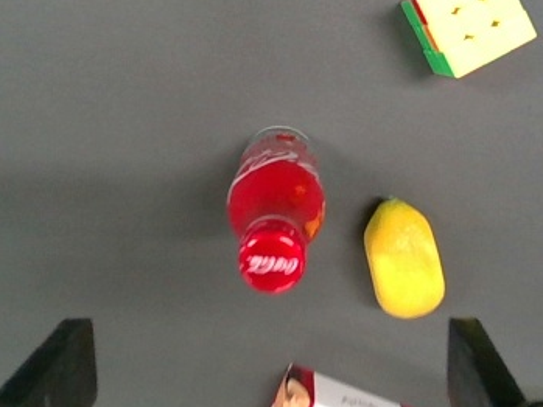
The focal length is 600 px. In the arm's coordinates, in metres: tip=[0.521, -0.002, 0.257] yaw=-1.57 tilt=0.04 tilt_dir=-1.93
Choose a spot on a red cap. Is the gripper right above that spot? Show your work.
Red cap: pixel (273, 246)
Where the gripper would land: (273, 211)
Gap right in the image ~ -0.001 m
Gap up in the image ~ -0.010 m
Image right, in the arm's axes = (cos(yaw), sin(yaw)) = (cos(-1.57), sin(-1.57)) = (0.001, -1.000)
Image up, in the arm's axes = (-sin(yaw), cos(yaw)) = (1.000, 0.001)
Move = gap right * image right + gap up * image up = -0.001 * (0.001, -1.000) + (-0.010) * (1.000, 0.001) = (-0.010, 0.001) m
Target = tip + move = (0.521, -0.002) + (-0.010, 0.001) = (0.511, -0.001) m
Length of the move = sqrt((-0.010)**2 + 0.001**2) = 0.010 m
Lined up (within 0.02 m)? 0.010 < 0.02, so yes
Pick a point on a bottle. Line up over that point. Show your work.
Bottle: pixel (276, 207)
Where the gripper would land: (273, 211)
Gap right in the image ~ 0.000 m
Gap up in the image ~ -0.005 m
Image right, in the arm's axes = (cos(yaw), sin(yaw)) = (cos(-1.57), sin(-1.57)) = (0.001, -1.000)
Image up, in the arm's axes = (-sin(yaw), cos(yaw)) = (1.000, 0.001)
Move = gap right * image right + gap up * image up = 0.000 * (0.001, -1.000) + (-0.005) * (1.000, 0.001) = (-0.005, 0.000) m
Target = tip + move = (0.521, -0.002) + (-0.005, 0.000) = (0.516, -0.002) m
Length of the move = sqrt((-0.005)**2 + 0.000**2) = 0.005 m
Lined up already (within 0.02 m)? 0.005 < 0.02, so yes
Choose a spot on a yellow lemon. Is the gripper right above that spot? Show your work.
Yellow lemon: pixel (400, 247)
Where the gripper would land: (273, 211)
Gap right in the image ~ 0.079 m
Gap up in the image ~ -0.064 m
Image right, in the arm's axes = (cos(yaw), sin(yaw)) = (cos(-1.57), sin(-1.57)) = (0.001, -1.000)
Image up, in the arm's axes = (-sin(yaw), cos(yaw)) = (1.000, 0.001)
Move = gap right * image right + gap up * image up = 0.079 * (0.001, -1.000) + (-0.064) * (1.000, 0.001) = (-0.064, -0.079) m
Target = tip + move = (0.521, -0.002) + (-0.064, -0.079) = (0.457, -0.081) m
Length of the move = sqrt((-0.064)**2 + (-0.079)**2) = 0.102 m
Lined up (within 0.02 m)? 0.102 >= 0.02, so no
